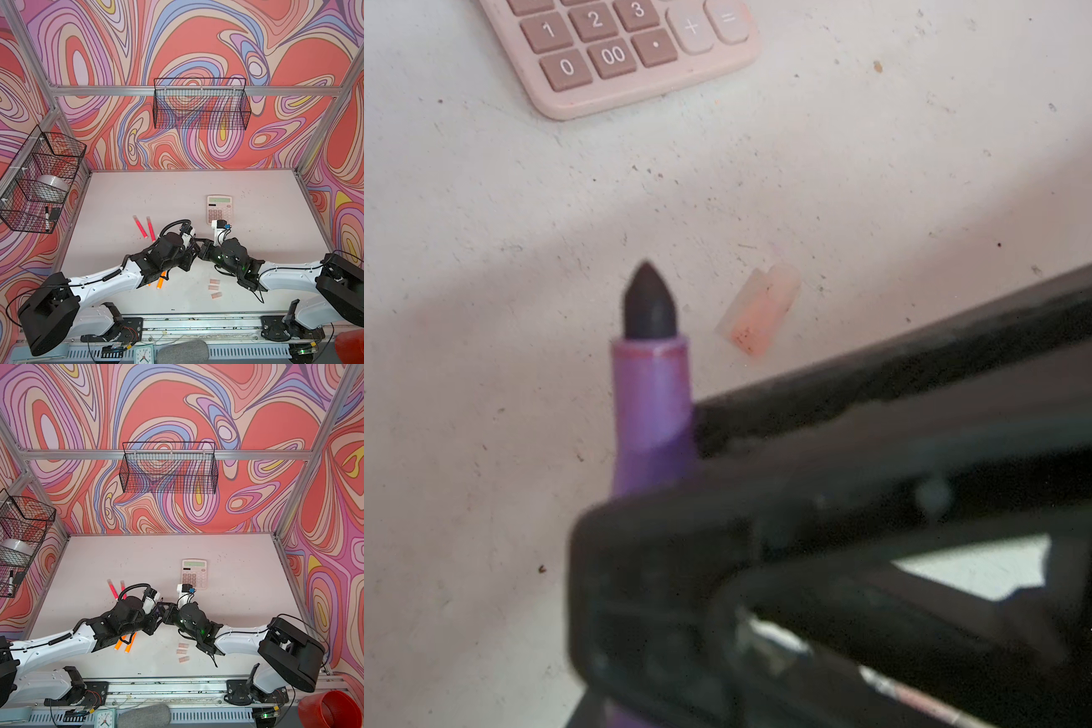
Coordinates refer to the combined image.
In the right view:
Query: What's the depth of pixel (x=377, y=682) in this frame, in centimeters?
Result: It's about 16.0 centimeters away.
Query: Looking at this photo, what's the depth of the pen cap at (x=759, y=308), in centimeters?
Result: I'd say 23.6 centimeters.
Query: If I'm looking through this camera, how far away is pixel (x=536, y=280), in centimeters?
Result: It's roughly 21.0 centimeters from the lens.
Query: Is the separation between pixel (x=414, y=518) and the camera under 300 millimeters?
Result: Yes.
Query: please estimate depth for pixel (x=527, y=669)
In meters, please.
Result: About 0.172 meters from the camera.
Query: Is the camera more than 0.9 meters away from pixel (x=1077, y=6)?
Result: No.
